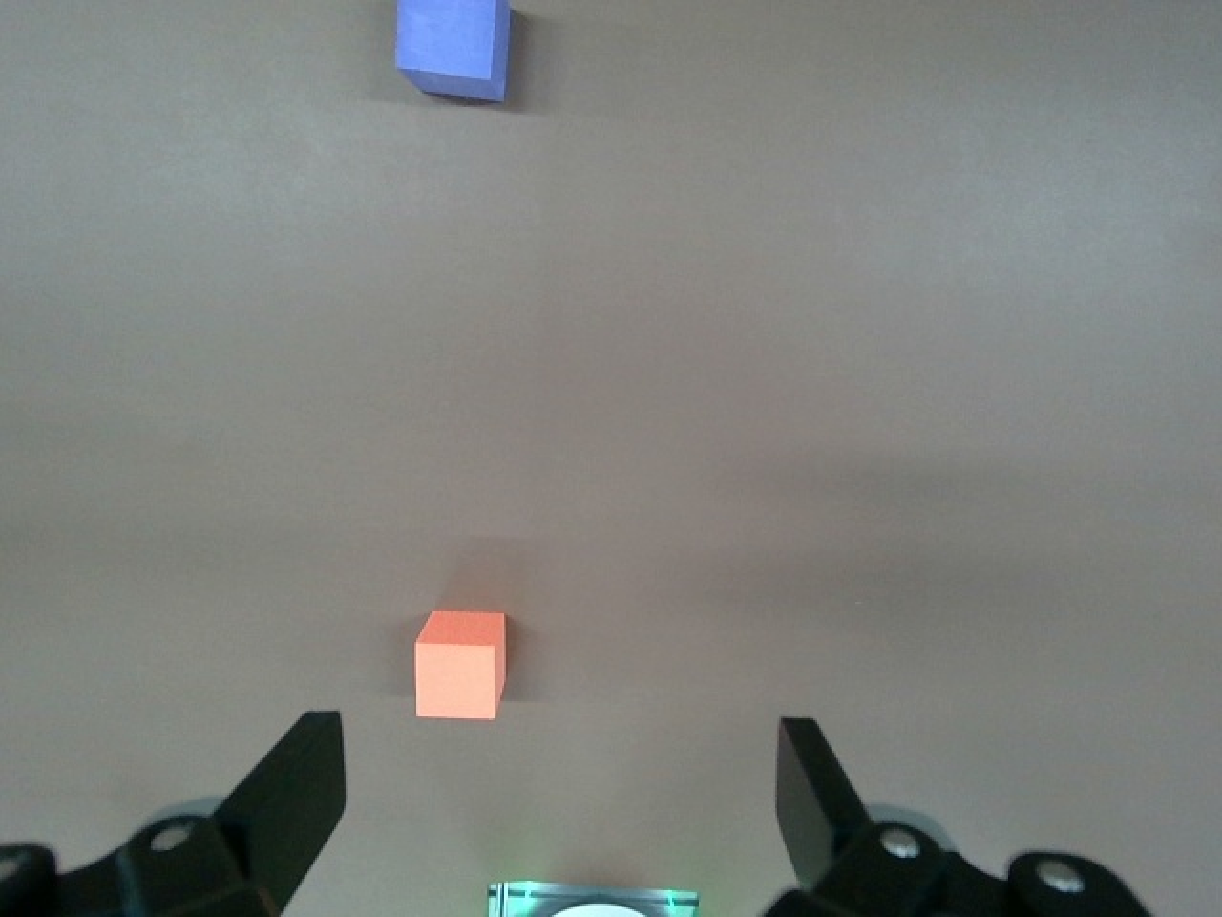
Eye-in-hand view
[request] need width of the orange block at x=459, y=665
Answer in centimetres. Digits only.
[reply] 7
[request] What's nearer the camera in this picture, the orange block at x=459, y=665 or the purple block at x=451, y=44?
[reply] purple block
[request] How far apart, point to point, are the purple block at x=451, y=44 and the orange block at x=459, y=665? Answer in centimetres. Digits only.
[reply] 43
